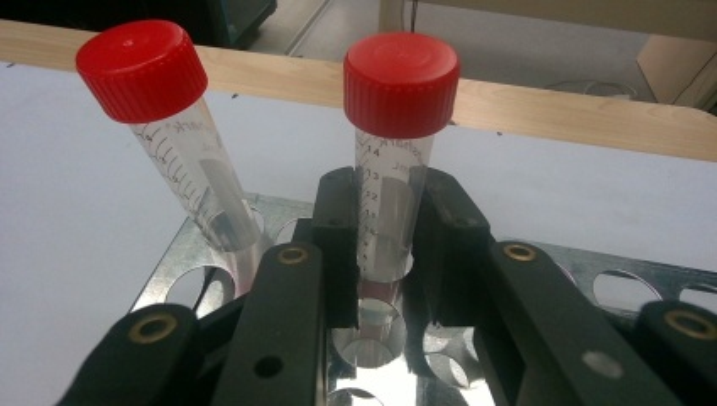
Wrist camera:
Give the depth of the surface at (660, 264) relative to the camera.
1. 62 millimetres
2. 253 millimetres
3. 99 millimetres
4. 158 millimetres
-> 3. 99 millimetres
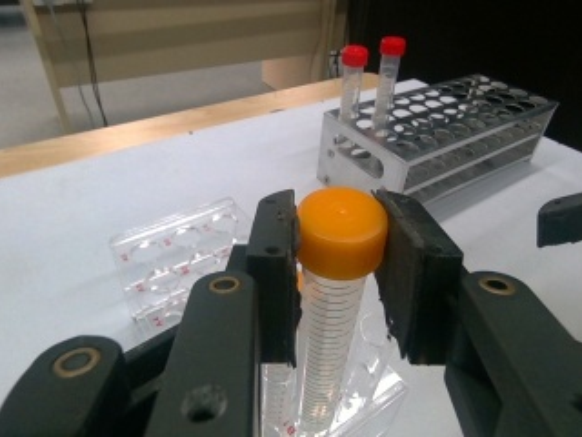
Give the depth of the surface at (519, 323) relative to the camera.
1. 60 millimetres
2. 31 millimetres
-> 1. 60 millimetres
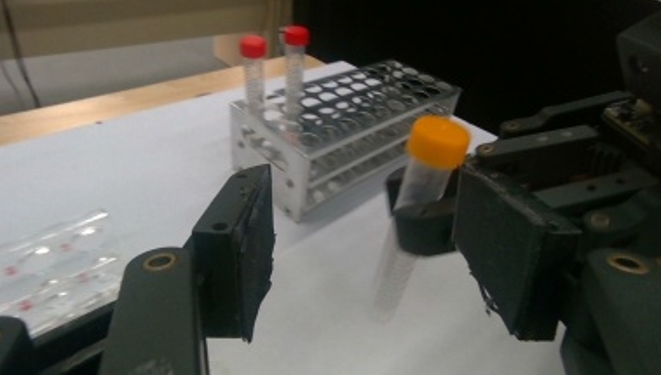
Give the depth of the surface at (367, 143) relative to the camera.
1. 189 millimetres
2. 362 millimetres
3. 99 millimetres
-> 2. 362 millimetres
